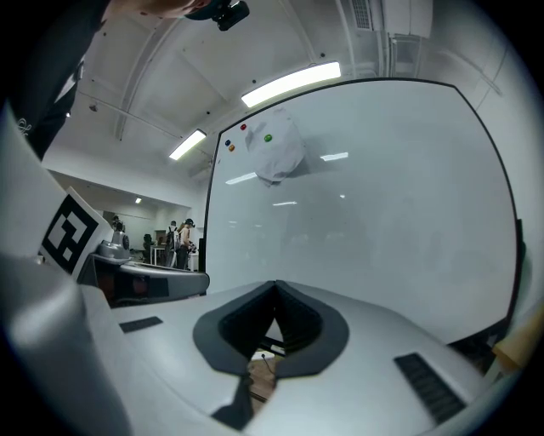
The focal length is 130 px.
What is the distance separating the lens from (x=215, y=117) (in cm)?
181.9

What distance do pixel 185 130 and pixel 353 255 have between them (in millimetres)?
3172

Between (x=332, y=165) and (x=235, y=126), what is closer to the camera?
(x=332, y=165)

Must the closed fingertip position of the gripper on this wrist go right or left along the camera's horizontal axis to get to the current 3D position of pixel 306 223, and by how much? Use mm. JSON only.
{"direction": "right", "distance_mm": 87}

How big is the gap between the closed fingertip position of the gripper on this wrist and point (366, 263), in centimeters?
26.1

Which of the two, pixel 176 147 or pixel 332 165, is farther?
pixel 176 147

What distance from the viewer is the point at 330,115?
0.33 m

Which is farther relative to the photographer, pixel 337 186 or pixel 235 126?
pixel 235 126

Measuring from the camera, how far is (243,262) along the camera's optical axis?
40.2 cm

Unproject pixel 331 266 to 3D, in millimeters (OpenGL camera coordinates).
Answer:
(135, -118, -283)

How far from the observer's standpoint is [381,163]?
0.834 feet

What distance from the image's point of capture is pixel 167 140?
80.09 inches

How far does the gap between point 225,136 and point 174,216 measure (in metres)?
3.90

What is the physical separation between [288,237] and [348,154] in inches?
10.90

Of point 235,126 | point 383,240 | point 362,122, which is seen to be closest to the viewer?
point 383,240

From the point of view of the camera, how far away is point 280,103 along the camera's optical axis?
439 millimetres

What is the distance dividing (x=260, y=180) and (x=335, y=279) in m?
0.36

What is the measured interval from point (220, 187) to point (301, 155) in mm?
361

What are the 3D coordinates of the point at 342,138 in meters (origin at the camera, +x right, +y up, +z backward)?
(0.191, 0.226, -0.307)

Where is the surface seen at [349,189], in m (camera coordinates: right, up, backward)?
(0.182, 0.070, -0.287)

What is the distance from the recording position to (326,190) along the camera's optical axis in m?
0.31

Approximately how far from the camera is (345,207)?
287 mm

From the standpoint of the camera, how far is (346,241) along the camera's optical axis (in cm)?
27.6

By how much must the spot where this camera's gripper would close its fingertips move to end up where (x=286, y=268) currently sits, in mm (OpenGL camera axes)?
(37, -85, -227)

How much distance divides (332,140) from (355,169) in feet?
0.38

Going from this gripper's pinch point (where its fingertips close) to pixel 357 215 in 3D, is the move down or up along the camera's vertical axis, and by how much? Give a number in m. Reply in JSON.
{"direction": "up", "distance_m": 0.058}

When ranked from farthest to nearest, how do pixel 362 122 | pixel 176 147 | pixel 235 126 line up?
pixel 176 147 > pixel 235 126 > pixel 362 122
